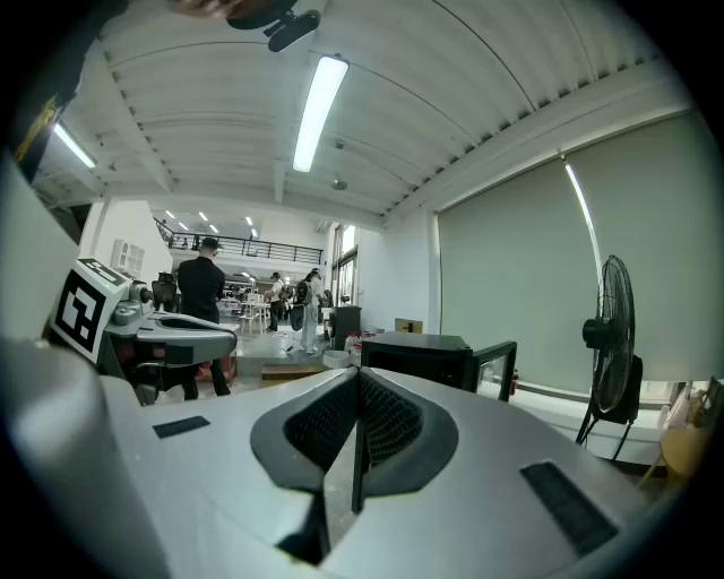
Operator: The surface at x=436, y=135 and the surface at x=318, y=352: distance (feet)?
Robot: Estimated: 11.3 ft.
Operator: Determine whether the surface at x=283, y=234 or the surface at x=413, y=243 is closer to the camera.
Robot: The surface at x=413, y=243 is the nearer one.
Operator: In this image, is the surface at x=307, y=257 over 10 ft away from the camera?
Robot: yes
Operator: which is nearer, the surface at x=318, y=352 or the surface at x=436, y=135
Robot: Should be the surface at x=436, y=135.
